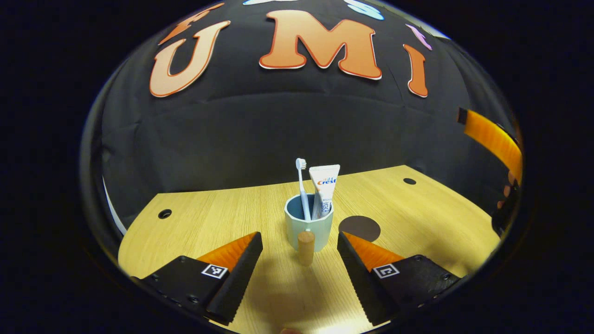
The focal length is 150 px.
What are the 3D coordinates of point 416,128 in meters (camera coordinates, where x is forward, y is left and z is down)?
(0.437, -0.481, -0.192)

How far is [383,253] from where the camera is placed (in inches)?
3.38

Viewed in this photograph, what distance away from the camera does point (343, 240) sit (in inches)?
4.83

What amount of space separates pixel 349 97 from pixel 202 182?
508 mm

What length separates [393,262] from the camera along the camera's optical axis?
68mm

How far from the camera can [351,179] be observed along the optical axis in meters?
0.480

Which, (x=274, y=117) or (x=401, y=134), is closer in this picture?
(x=274, y=117)

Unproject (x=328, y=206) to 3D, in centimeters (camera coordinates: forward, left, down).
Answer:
(21.6, -4.6, 6.2)

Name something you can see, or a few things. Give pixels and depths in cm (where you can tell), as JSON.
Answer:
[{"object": "cup", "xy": [308, 226], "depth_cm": 20.2}, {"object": "dark round coaster", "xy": [359, 228]}, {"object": "table", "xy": [209, 218]}]

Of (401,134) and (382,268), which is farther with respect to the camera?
(401,134)

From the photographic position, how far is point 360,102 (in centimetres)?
35.9

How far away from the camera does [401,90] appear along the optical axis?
0.351 meters

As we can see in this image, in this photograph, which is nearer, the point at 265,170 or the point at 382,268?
the point at 382,268

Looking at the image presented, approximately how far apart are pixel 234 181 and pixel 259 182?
0.076 metres

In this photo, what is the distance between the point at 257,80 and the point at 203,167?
0.298 m

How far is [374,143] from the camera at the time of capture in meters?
0.434

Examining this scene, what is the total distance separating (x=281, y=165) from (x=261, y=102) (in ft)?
0.651

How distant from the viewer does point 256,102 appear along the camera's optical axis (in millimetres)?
303
